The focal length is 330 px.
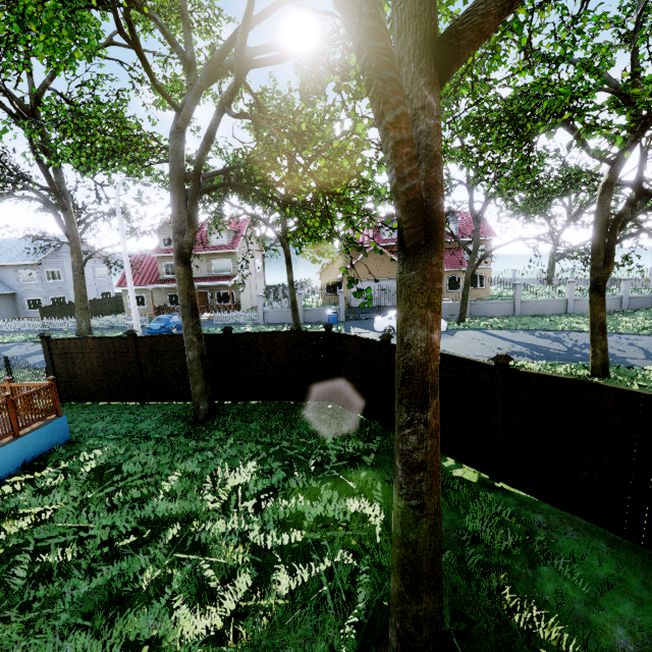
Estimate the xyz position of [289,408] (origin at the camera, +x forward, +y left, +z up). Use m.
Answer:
(10.22, 1.13, -2.57)

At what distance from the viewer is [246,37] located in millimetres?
5398

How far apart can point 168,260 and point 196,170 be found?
26.8m

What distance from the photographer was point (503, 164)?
9695mm

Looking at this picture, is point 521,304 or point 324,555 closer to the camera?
point 324,555

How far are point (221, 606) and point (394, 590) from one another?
2.36 metres

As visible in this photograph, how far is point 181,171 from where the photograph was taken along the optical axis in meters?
8.85

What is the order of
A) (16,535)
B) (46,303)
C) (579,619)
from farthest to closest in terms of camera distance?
(46,303), (16,535), (579,619)

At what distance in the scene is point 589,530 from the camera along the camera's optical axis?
5.20 m

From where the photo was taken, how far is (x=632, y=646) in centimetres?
369

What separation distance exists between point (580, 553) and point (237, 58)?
9.66m

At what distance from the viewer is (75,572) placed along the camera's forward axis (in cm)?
478

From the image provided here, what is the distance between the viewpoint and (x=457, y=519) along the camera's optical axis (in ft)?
19.2

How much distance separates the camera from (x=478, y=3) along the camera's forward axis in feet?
8.50

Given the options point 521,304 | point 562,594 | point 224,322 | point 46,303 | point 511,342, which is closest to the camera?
point 562,594

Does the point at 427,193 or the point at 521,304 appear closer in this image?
the point at 427,193

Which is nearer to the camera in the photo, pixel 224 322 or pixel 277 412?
pixel 277 412

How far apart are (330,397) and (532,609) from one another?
22.9ft

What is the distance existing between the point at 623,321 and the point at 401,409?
25.5 metres

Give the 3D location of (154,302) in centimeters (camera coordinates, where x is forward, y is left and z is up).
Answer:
(3359, 1769, 247)

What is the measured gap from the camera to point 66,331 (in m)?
28.4

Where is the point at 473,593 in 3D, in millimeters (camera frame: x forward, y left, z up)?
(4527, -2044, -3714)

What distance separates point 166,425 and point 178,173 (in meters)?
7.11
